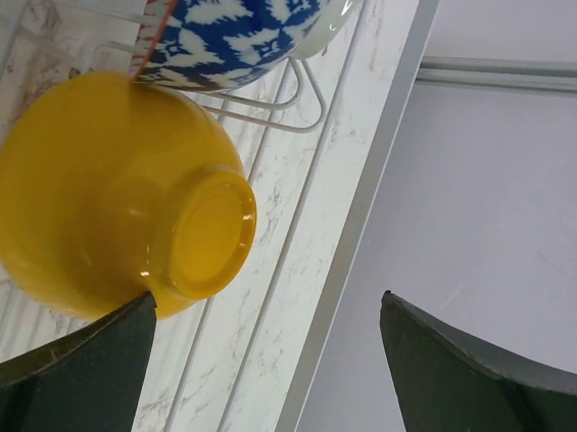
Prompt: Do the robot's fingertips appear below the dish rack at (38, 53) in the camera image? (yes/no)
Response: Yes.

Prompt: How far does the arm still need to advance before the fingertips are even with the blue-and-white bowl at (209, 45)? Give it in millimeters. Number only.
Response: 31

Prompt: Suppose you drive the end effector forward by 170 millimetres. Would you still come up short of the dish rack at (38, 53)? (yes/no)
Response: No.

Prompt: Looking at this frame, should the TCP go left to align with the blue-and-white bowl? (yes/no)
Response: Yes.

